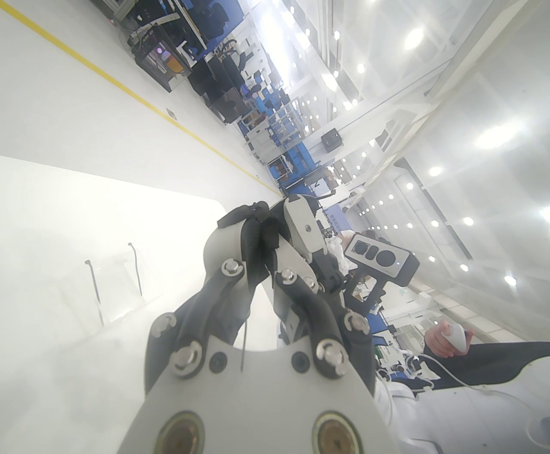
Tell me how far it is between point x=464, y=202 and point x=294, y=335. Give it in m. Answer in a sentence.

I get 6.28 m.

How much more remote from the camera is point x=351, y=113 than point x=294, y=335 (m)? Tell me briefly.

About 4.98 m.

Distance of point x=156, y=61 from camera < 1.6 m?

no

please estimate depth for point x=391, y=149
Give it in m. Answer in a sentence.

I'd say 5.32 m.

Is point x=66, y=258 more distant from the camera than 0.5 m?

no

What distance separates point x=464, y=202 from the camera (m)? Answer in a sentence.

Point x=464, y=202 sits about 4.37 m away.

